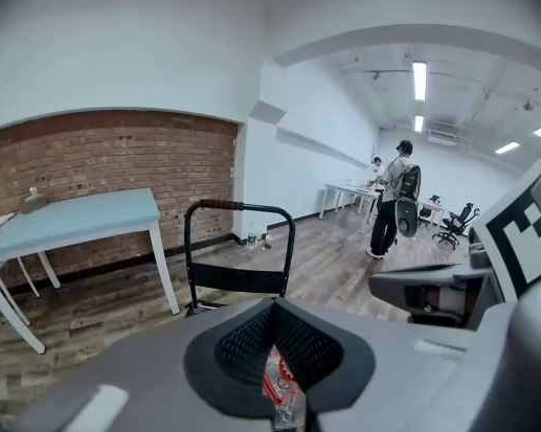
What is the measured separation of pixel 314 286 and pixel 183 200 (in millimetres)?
1504

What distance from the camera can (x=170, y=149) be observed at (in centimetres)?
121.8

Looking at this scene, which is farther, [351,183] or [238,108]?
[351,183]

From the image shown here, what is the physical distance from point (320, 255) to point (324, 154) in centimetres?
204.7

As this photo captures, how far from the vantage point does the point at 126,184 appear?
1042 mm

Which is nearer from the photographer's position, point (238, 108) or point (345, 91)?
point (238, 108)

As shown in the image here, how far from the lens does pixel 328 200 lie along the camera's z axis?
352.9 cm

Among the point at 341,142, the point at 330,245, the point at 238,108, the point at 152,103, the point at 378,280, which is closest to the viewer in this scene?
the point at 378,280

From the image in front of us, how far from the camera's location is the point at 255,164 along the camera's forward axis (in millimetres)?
1690

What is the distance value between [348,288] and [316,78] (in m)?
2.997

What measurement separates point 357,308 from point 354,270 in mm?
577

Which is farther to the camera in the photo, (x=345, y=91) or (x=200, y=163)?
(x=345, y=91)

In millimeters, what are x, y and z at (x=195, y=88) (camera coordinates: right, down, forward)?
(-645, -1105, 1070)

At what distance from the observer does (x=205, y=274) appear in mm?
703

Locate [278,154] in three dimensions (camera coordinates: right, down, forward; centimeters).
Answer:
(11.6, -86.4, 211.7)

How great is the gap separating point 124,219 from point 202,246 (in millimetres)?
1202

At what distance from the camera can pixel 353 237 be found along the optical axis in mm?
2452

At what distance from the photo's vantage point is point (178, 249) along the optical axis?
1.531 meters

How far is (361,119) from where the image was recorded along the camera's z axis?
3.527m

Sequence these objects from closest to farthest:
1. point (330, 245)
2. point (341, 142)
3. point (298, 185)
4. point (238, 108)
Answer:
1. point (238, 108)
2. point (330, 245)
3. point (298, 185)
4. point (341, 142)

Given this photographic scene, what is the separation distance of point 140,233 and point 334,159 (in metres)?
3.559

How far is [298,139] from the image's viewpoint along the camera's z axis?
2.298 meters

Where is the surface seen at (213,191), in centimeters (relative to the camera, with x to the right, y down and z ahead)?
(-61.6, -26.5, 165.7)
